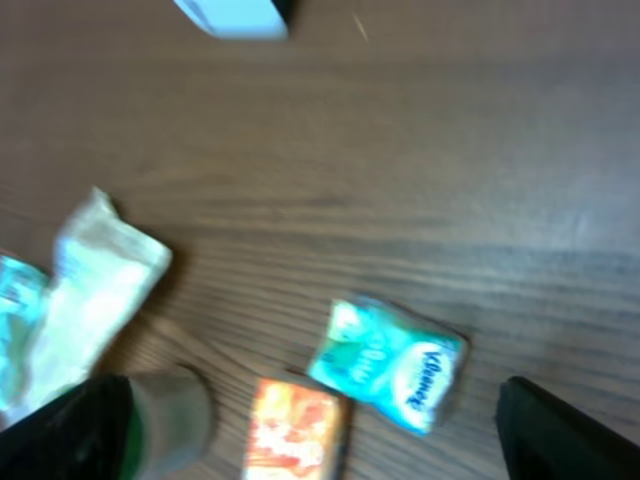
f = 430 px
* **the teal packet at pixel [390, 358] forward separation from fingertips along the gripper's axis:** 100 millimetres
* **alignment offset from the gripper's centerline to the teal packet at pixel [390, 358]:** right by 33 millimetres, down by 73 millimetres
